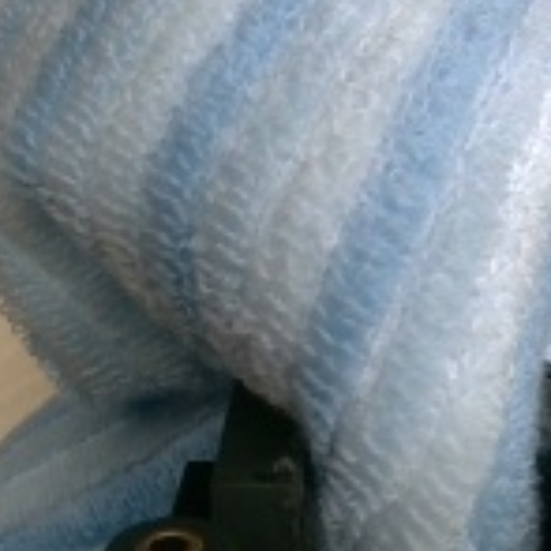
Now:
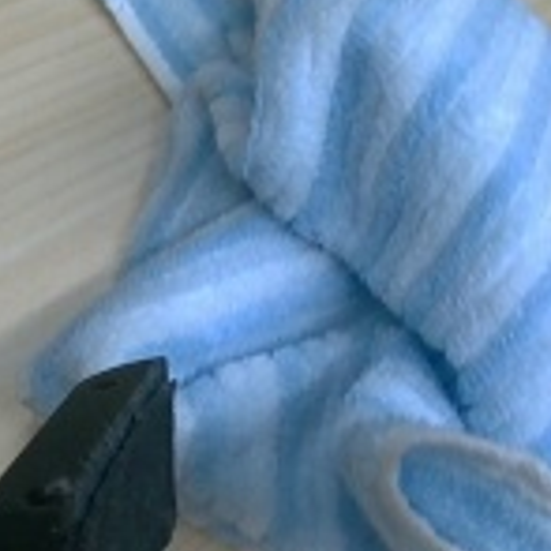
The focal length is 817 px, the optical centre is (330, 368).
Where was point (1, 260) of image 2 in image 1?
hidden
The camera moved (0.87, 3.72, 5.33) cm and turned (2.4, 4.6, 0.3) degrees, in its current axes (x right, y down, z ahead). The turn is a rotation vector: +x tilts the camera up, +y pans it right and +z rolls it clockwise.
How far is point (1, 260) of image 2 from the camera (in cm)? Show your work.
Same point in image 1: hidden, so can't triangulate
Depth ≈ 19.0 cm
